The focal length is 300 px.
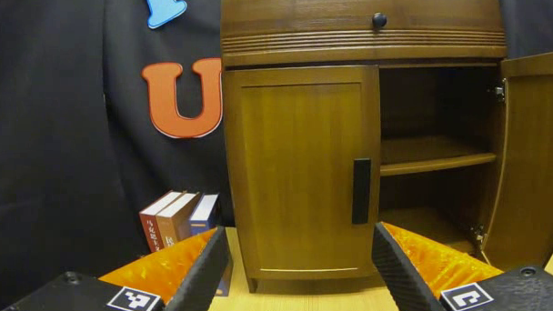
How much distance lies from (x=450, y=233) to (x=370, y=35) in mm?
612

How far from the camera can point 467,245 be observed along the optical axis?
585mm

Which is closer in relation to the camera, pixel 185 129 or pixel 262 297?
pixel 262 297

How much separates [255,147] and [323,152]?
0.123 m

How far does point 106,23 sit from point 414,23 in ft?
3.381

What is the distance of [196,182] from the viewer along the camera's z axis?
1.028 m

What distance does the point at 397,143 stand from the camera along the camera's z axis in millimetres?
692

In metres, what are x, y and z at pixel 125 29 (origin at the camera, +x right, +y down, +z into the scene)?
(-0.575, -0.488, 0.872)

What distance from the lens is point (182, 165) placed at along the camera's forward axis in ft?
3.320

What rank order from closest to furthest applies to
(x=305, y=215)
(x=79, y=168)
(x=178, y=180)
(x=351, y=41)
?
(x=351, y=41)
(x=305, y=215)
(x=79, y=168)
(x=178, y=180)

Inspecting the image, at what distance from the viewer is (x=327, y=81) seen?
1.536 feet

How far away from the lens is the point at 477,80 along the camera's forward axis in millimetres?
509

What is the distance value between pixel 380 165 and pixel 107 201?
35.95 inches

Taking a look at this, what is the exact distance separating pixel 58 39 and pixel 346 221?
992 millimetres

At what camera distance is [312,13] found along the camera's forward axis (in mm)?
429

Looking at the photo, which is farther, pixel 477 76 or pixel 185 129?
pixel 185 129

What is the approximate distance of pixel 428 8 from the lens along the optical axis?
1.313 ft

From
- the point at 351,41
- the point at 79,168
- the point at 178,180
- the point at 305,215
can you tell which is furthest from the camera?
the point at 178,180

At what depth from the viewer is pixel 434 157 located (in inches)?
21.11

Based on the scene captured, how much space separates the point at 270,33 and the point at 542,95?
481 millimetres

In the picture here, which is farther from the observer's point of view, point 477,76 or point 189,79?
point 189,79

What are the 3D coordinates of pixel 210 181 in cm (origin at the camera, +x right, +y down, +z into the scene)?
(-23.5, 11.0, 102.3)

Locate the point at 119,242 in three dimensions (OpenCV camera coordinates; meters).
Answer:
(-0.590, 0.399, 0.949)
